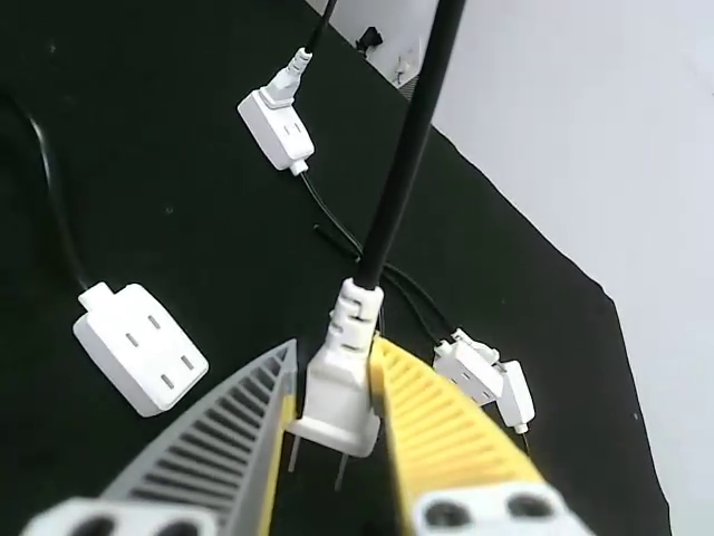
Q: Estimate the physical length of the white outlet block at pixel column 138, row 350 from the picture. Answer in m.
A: 0.059 m
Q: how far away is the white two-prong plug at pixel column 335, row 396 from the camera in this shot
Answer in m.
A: 0.119 m
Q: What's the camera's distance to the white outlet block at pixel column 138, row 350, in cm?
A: 20.8 cm
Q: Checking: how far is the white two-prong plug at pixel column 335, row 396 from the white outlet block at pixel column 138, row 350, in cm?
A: 12.1 cm
